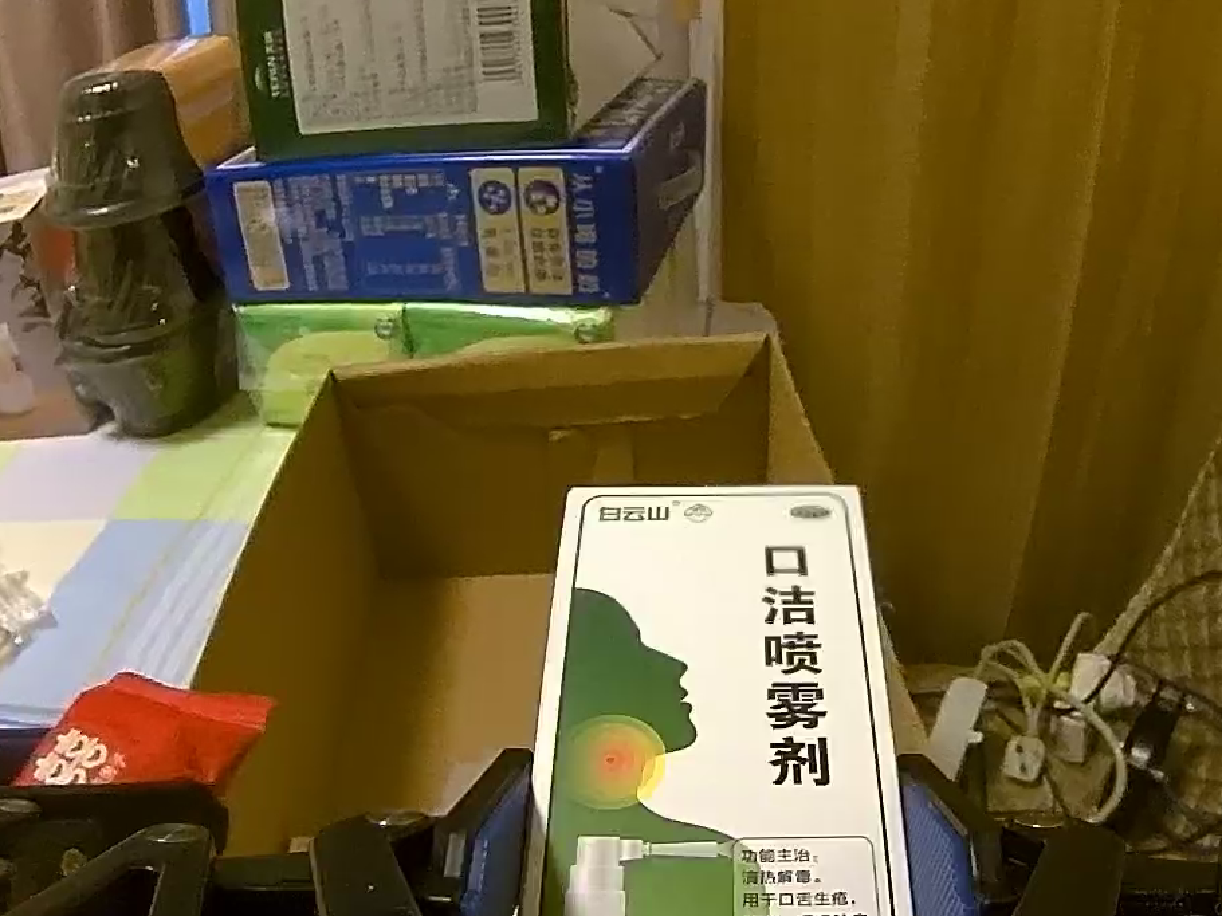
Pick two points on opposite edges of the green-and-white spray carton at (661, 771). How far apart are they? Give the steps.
Physical size ≈ 5.0 cm
Edges: (534, 770), (896, 774)
Size in the image = sqrt((896 - 534)^2 + (774 - 770)^2) = 362 px
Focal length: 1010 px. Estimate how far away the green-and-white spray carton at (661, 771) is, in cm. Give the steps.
Depth = focal length * physical size / size in the image = 1010 * 5.0 / 362 = 14.0 cm
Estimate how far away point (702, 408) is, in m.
0.478
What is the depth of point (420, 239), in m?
0.556
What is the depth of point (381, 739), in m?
0.434
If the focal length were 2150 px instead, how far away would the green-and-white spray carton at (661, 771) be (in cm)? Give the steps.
Depth = focal length * physical size / size in the image = 2150 * 5.0 / 362 = 29.7 cm
